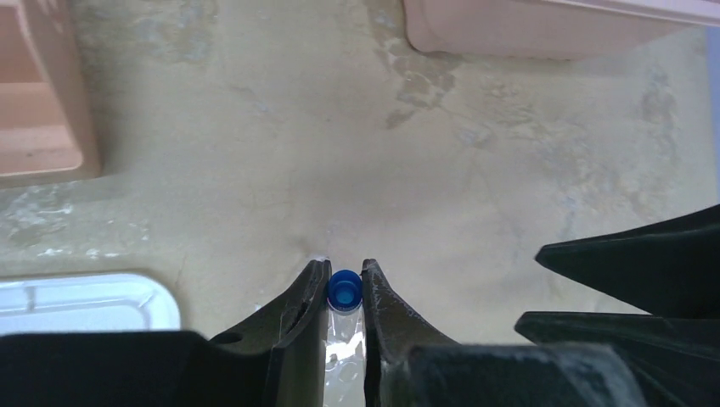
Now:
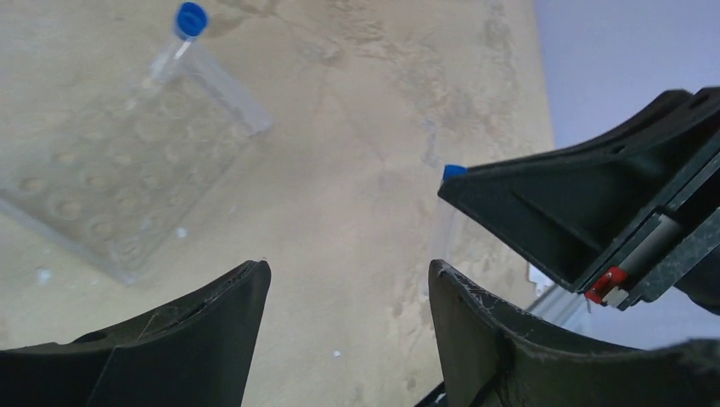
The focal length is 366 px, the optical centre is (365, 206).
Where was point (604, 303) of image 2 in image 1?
moved
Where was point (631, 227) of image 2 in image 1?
out of view
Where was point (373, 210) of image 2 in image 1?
[504, 283]
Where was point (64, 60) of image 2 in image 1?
[291, 153]
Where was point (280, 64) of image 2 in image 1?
[439, 148]
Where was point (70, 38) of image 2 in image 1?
[296, 137]
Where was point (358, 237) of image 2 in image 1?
[487, 308]
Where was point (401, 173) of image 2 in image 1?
[535, 249]
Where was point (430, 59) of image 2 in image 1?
[577, 137]
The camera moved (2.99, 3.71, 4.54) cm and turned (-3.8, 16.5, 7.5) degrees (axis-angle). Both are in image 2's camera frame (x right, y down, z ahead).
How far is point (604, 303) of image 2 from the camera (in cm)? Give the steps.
Match in image 1: it moved, so can't triangulate
Depth ≈ 16.3 cm
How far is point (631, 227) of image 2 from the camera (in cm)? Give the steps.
Match in image 1: out of view, so can't triangulate
Depth ≈ 15.0 cm
